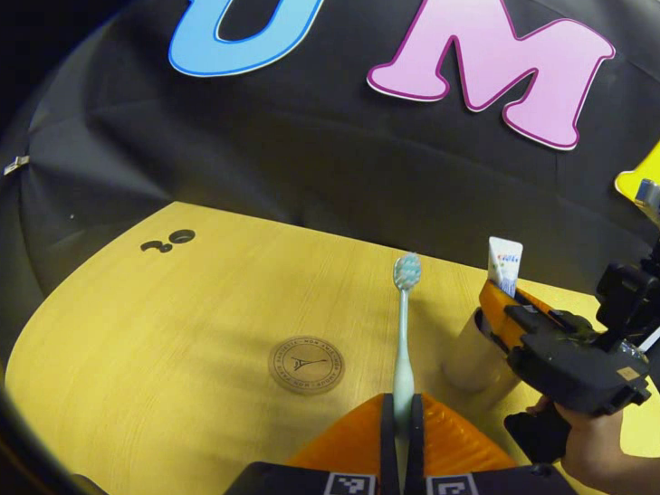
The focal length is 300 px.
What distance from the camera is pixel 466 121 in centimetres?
37.7

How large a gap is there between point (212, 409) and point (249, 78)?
0.510 m

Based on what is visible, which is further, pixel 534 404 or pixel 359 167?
pixel 359 167

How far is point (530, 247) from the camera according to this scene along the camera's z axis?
485 millimetres

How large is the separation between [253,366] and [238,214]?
1.374 ft

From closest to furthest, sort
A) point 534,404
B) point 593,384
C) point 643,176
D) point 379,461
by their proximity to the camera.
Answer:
1. point 379,461
2. point 593,384
3. point 534,404
4. point 643,176

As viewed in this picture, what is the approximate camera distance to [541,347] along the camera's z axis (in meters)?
0.152

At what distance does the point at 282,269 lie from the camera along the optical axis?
48.1 centimetres

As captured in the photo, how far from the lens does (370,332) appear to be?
0.372 metres

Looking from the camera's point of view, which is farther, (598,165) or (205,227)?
(205,227)

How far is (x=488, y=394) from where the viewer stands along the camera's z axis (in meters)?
0.275

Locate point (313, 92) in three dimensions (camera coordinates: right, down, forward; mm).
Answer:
(-42, -272, 396)

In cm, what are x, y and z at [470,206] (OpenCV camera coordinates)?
(24.7, -8.8, 47.2)

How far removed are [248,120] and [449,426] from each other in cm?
52.2

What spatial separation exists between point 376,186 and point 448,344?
31.8 centimetres

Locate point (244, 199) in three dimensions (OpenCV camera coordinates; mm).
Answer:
(-176, -110, 569)

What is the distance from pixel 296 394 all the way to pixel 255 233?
14.77 inches

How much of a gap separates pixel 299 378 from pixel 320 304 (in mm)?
141

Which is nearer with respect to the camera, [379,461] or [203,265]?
[379,461]

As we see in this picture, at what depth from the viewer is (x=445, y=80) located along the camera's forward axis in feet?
1.118

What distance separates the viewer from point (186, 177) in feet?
1.799

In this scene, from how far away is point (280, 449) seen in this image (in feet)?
0.692

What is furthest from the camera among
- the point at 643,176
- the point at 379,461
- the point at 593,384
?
the point at 643,176
